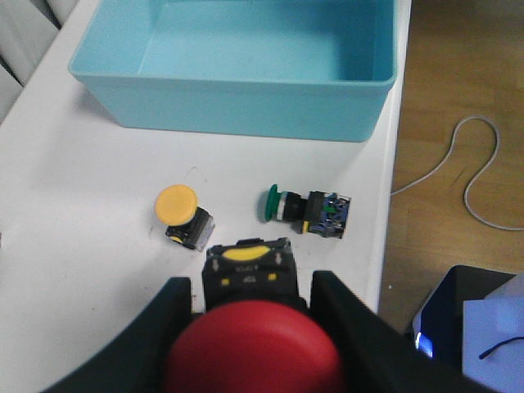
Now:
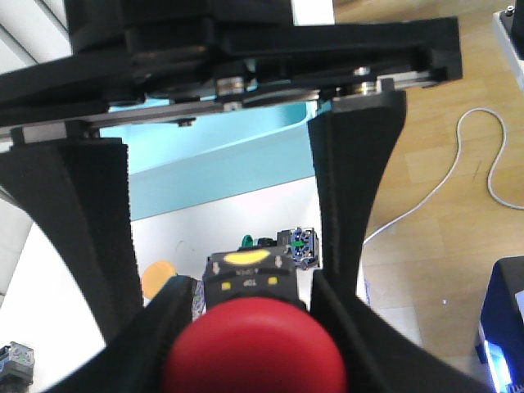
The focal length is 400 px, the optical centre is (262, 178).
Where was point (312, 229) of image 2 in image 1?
[348, 199]
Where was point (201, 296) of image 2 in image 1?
[209, 233]
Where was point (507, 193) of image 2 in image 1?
[479, 206]
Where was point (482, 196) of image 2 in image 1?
[456, 202]
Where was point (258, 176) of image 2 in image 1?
[302, 125]
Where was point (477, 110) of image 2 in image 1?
[479, 118]
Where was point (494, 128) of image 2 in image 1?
[488, 141]
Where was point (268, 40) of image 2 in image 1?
out of view
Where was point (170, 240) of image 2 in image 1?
[181, 162]
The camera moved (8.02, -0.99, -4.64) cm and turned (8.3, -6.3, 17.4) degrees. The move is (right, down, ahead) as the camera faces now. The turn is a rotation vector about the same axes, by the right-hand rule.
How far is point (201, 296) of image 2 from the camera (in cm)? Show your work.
Same point in image 1: (209, 233)
Lens distortion: small
With the camera's turn undone = (209, 233) rotated by (-8.3, 6.3, -17.4) degrees = (280, 299)
Disparity in x = 280 - 201 = 79 px
Pixels from centre = 280 - 262 = 18 px
Depth = (focal length * move right - pixels from centre * move ahead) / disparity = (400 * 8.02 - 18 * (-4.64)) / 79 = (3208 - (-83.52)) / 79 = 3291.52 / 79 = 41.7 cm
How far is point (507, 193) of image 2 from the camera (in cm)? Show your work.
Same point in image 1: (479, 206)
Lens distortion: small
With the camera's turn undone = (479, 206) rotated by (-8.3, 6.3, -17.4) degrees = (549, 189)
Disparity in x = 549 - 507 = 42 px
Pixels from centre = 549 - 262 = 287 px
Depth = (focal length * move right - pixels from centre * move ahead) / disparity = (400 * 8.02 - 287 * (-4.64)) / 42 = (3208 - (-1331.68)) / 42 = 4539.68 / 42 = 108.1 cm
